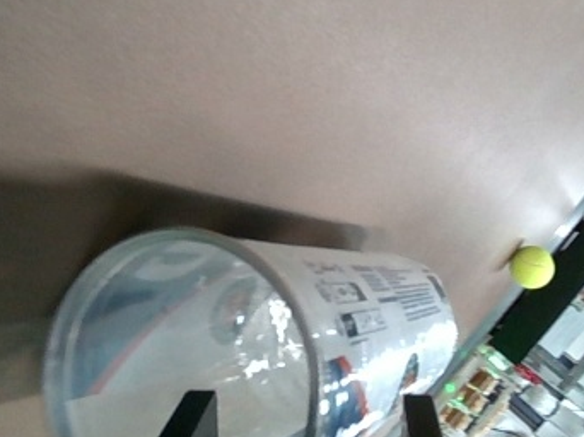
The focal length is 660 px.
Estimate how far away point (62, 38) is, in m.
0.12
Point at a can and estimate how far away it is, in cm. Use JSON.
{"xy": [308, 340], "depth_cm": 15.8}
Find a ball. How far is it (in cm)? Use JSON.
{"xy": [533, 263], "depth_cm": 101.1}
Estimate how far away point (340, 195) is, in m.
0.28
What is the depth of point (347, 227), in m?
0.31
